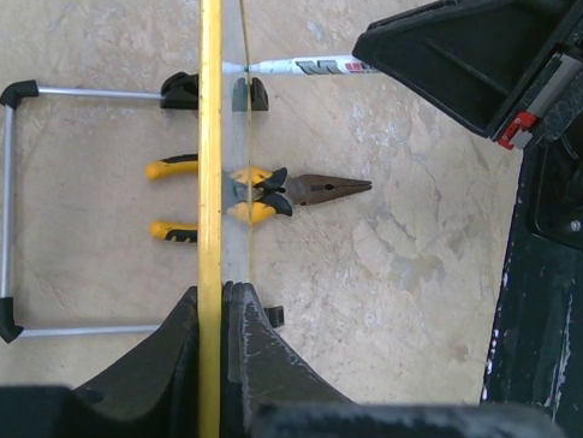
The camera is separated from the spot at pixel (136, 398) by 7.0 centimeters.
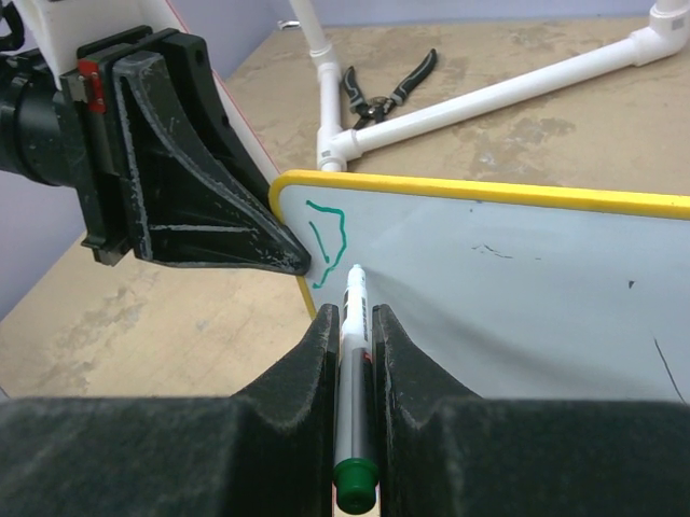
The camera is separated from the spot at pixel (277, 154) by 62.6 centimeters.
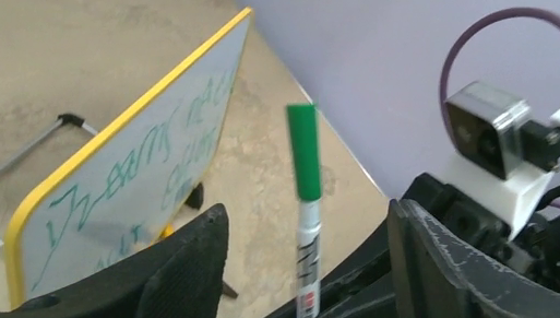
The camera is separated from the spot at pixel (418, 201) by 24.6 centimeters.
